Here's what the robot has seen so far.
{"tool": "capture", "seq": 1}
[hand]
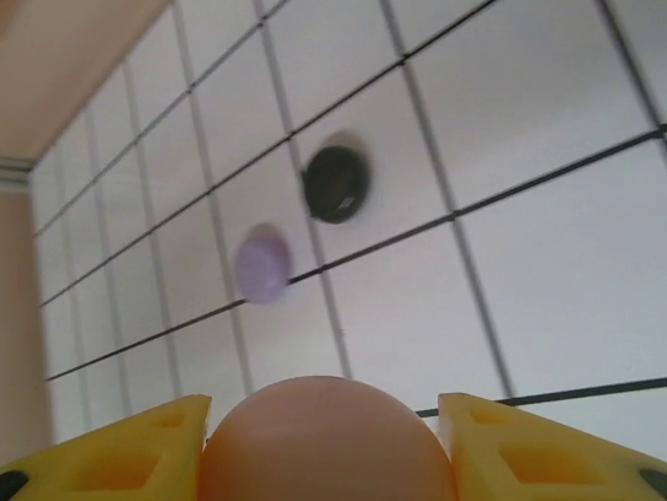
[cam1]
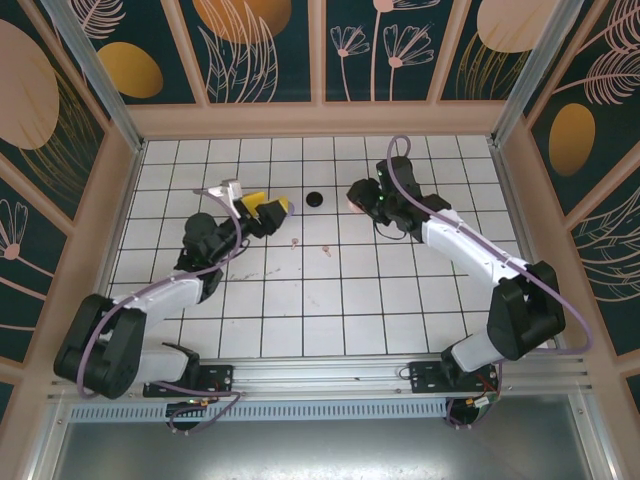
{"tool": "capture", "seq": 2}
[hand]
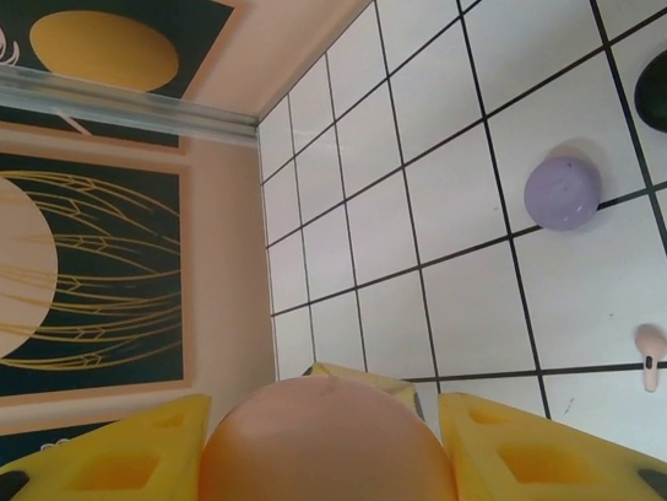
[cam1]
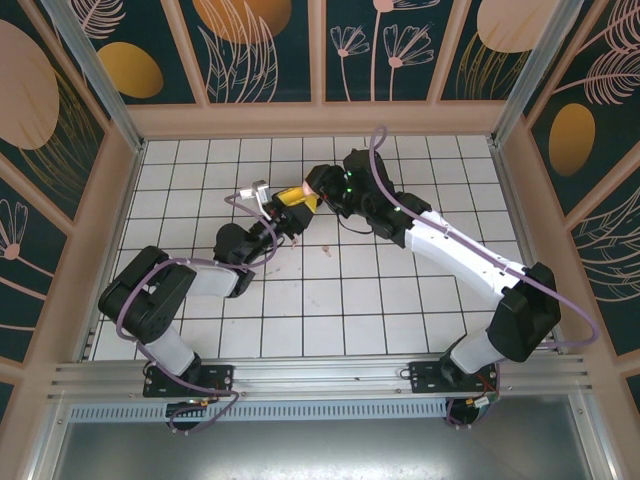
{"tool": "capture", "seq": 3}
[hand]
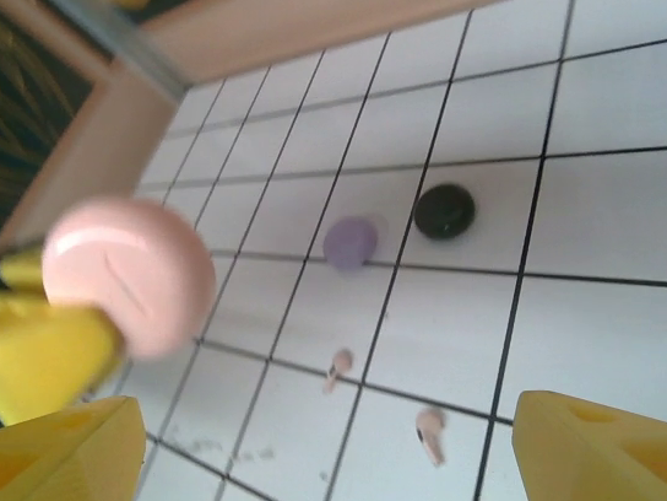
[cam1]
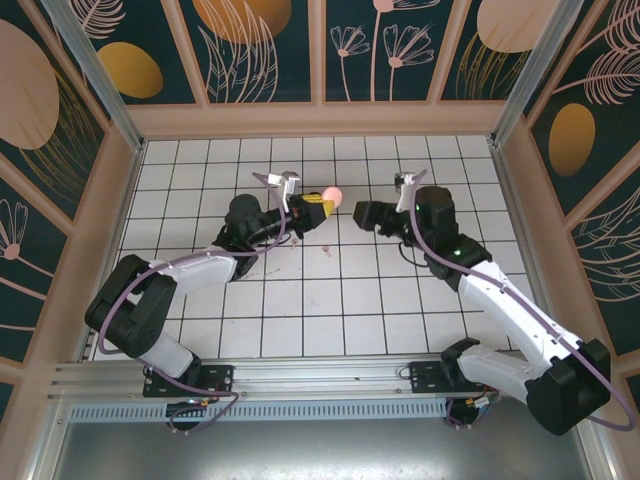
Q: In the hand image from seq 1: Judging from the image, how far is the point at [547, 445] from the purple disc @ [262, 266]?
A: 28cm.
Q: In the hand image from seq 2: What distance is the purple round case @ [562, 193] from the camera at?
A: 32cm.
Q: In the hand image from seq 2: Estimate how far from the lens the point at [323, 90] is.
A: 60cm.
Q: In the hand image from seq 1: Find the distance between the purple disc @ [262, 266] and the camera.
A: 34cm.
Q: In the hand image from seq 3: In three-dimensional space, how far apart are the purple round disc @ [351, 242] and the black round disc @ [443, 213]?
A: 8cm.
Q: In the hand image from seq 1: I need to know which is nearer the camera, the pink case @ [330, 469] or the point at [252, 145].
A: The pink case @ [330, 469].
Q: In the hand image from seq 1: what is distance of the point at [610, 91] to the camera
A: 22cm.
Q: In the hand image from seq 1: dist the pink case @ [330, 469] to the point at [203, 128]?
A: 38cm.
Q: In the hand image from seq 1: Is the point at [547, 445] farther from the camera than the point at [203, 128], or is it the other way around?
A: The point at [203, 128].
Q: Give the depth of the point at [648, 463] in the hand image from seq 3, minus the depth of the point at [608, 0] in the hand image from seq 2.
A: -24cm.
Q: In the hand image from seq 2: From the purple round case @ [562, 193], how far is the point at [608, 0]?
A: 13cm.
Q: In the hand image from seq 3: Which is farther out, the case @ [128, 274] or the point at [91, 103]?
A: The point at [91, 103].
